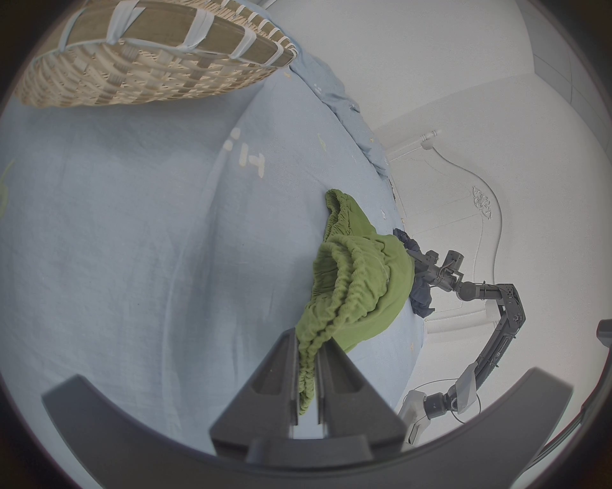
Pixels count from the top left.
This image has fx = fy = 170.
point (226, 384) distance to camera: 3 in.
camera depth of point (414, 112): 47 in.
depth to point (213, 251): 4 in.
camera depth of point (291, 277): 5 in.
